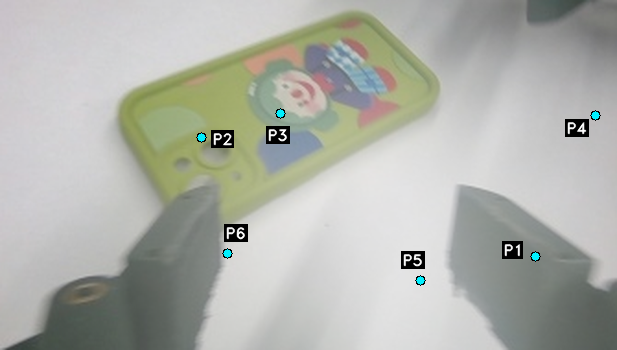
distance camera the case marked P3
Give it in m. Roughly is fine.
0.19
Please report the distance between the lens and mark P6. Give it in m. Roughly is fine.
0.16
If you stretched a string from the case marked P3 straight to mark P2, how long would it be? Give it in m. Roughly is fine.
0.04
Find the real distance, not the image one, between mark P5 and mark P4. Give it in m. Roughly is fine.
0.16
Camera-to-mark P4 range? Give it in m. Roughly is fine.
0.24
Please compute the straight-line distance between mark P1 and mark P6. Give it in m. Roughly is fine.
0.12
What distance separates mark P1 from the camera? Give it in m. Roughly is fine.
0.07
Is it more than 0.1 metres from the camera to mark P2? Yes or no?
Yes.
